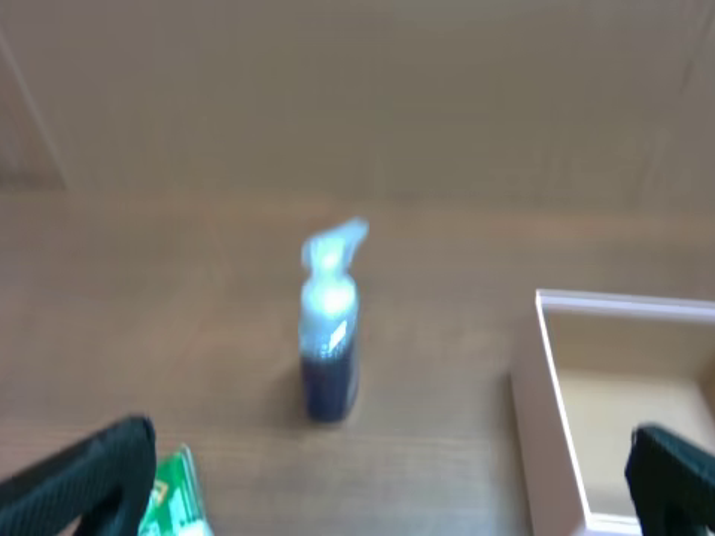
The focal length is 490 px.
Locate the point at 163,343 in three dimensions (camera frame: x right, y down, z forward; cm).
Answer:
(-19.2, 7.5, 49.4)

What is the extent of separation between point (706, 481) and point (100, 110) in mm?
724

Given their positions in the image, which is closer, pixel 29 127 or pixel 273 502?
pixel 273 502

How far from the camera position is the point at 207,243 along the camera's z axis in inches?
24.39

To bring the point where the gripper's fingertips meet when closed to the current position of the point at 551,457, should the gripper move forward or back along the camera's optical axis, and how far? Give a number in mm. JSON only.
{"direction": "forward", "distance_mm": 229}

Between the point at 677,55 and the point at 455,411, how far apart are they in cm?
48.9

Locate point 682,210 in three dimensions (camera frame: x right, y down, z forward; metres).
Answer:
(0.481, -0.085, 0.676)

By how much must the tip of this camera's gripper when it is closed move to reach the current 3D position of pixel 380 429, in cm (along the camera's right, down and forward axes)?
(1.4, 10.6, 32.2)

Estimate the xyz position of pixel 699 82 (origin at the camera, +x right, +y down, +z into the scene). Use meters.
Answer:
(0.418, -0.227, 0.556)

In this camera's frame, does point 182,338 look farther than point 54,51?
No

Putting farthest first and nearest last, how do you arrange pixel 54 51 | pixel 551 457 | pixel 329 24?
pixel 54 51
pixel 329 24
pixel 551 457

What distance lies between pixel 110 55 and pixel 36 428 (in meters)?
0.420

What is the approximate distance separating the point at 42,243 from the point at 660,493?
0.698 metres

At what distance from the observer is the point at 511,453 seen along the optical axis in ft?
1.305

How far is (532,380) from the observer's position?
15.28 inches

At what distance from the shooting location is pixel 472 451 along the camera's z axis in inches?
15.72

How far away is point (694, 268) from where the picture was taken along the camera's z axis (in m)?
0.581

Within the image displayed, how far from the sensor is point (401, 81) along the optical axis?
0.584 m

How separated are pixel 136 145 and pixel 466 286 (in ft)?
1.556

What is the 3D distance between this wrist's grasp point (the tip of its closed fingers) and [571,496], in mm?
252

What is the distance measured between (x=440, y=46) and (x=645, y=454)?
0.554 meters

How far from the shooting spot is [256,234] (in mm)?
634

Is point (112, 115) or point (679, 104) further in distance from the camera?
point (112, 115)

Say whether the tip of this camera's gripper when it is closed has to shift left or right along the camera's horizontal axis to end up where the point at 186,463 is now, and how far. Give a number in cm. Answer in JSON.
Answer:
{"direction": "left", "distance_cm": 13.3}

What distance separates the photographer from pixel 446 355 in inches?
18.85

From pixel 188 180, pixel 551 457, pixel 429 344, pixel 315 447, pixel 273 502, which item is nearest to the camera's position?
pixel 551 457

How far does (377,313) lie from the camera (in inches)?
20.61
